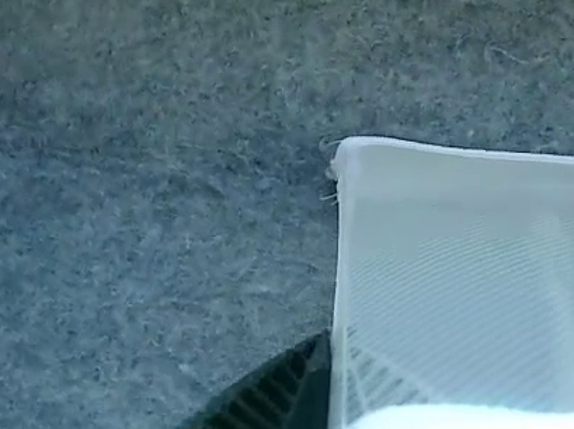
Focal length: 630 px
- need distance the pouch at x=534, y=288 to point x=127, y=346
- approximately 6.6 inches
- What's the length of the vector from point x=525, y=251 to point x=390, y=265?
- approximately 2.1 inches
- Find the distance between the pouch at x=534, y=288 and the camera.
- approximately 9.3 inches
